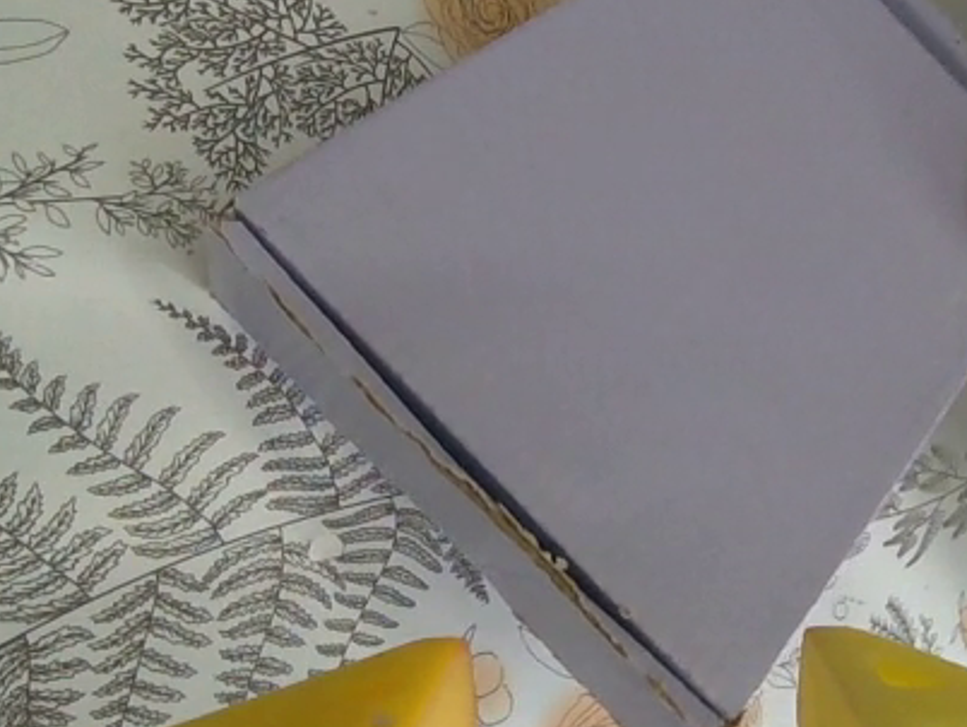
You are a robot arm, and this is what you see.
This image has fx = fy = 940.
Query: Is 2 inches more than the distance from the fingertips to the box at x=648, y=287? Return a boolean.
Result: false
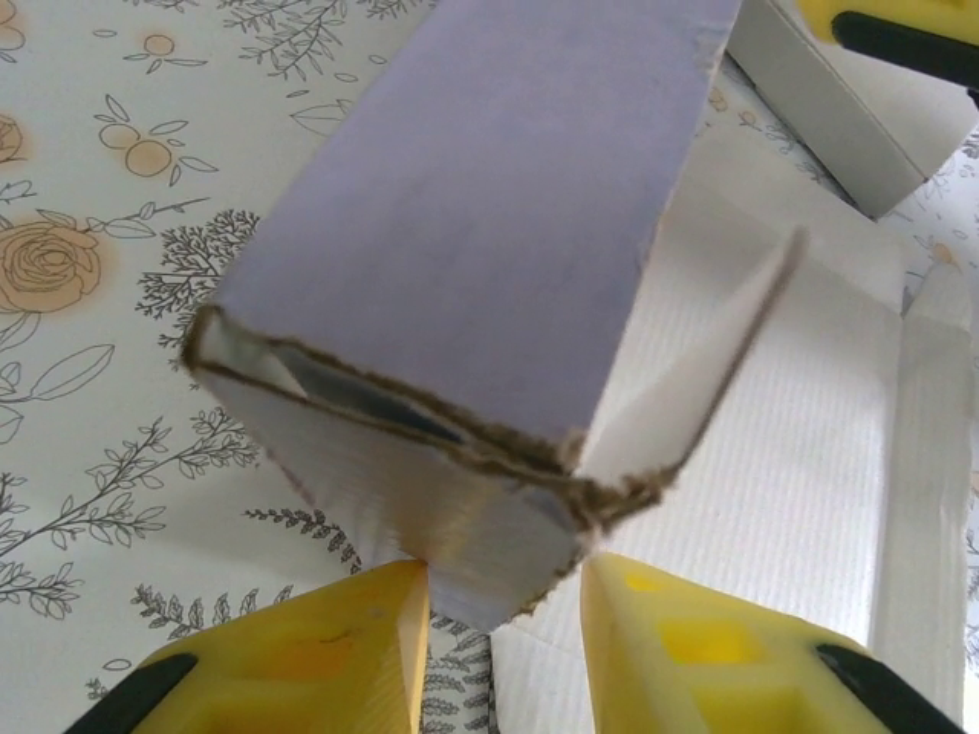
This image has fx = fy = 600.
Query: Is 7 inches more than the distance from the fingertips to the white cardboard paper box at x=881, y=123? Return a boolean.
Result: false
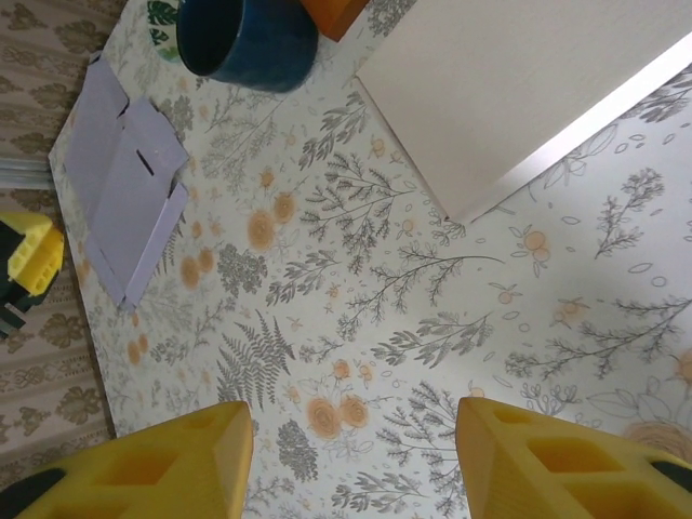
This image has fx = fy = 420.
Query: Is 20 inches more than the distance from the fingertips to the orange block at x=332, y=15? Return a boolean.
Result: true
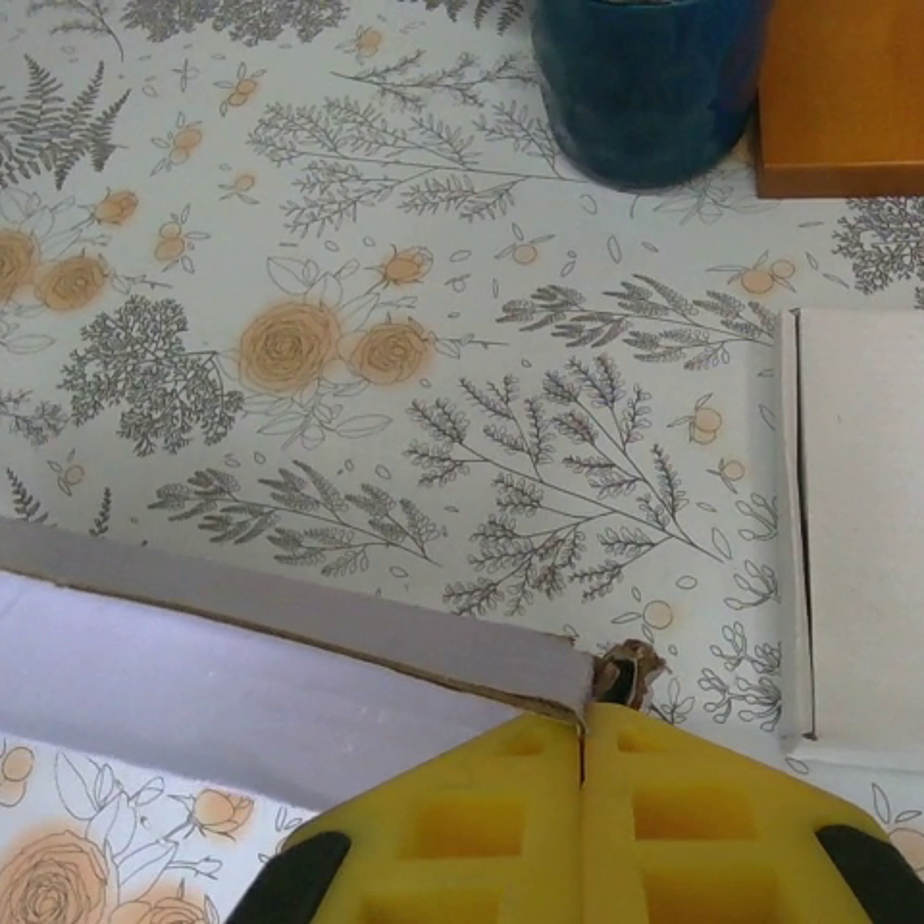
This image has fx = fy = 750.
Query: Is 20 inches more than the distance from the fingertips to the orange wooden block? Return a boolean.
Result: true
